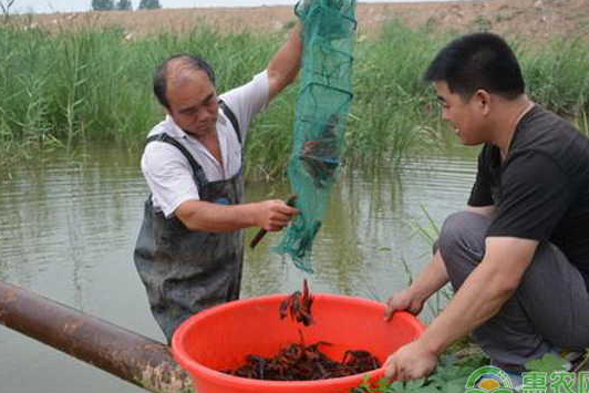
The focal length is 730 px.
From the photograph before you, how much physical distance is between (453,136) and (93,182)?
170 inches

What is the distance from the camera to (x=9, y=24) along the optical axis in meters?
7.36

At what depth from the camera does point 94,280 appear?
4144 millimetres

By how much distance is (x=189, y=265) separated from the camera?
9.09 ft

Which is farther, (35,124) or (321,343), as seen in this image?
(35,124)

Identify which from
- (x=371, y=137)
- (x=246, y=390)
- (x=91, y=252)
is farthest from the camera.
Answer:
(x=371, y=137)

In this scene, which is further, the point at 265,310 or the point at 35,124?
the point at 35,124

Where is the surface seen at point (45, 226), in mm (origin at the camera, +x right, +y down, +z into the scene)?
(-1724, 207, 5004)

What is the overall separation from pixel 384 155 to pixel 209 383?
4.70 meters

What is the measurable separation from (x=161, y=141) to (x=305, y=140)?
560 millimetres

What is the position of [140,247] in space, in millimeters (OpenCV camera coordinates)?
(-600, 198, 2808)

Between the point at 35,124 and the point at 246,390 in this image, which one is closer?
the point at 246,390

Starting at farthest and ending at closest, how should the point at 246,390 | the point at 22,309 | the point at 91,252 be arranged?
the point at 91,252
the point at 22,309
the point at 246,390

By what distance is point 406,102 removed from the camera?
6.27 metres

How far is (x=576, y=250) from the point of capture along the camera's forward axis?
222cm

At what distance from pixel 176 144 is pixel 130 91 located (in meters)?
5.00

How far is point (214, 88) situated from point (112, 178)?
3799 millimetres

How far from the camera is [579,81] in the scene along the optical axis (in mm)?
9910

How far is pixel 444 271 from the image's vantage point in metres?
2.45

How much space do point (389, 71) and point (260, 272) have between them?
4732 millimetres

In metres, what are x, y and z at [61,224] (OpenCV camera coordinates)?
(-1.63, 0.19, 5.06)

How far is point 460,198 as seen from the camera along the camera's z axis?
5538 millimetres

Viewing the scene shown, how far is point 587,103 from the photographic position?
9968 mm
